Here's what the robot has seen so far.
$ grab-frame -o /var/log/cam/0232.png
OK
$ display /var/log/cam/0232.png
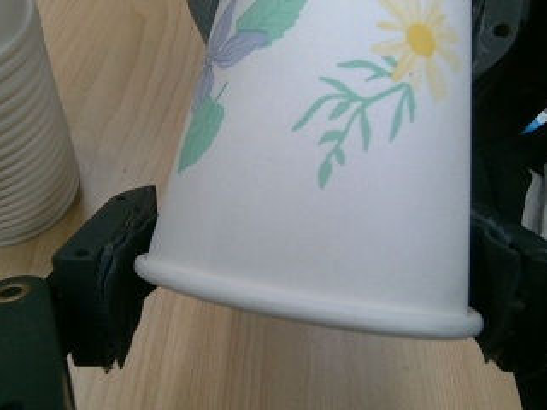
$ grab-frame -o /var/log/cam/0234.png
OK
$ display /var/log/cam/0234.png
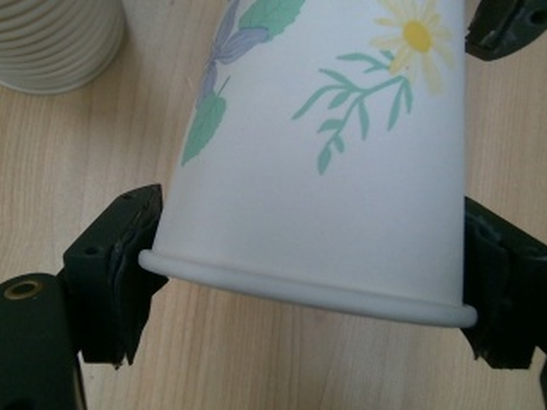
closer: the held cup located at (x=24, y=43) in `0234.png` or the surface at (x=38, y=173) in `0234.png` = held cup located at (x=24, y=43) in `0234.png`
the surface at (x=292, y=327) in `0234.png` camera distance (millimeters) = 176
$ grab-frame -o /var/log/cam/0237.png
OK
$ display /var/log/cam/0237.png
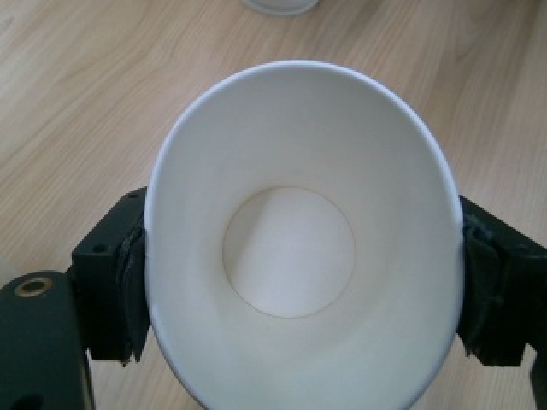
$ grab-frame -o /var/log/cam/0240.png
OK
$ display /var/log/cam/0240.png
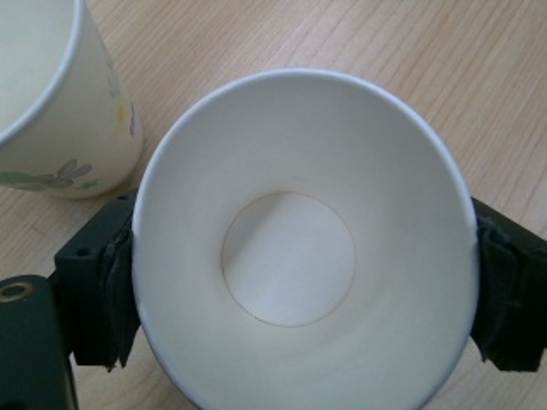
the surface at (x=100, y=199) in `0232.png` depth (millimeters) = 186
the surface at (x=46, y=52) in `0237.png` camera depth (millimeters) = 230
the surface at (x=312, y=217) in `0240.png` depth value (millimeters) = 143
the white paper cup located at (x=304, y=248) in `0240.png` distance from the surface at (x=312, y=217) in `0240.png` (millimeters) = 12
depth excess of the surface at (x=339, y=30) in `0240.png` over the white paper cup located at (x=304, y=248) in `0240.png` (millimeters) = 34
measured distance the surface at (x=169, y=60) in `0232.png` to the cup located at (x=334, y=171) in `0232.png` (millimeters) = 232
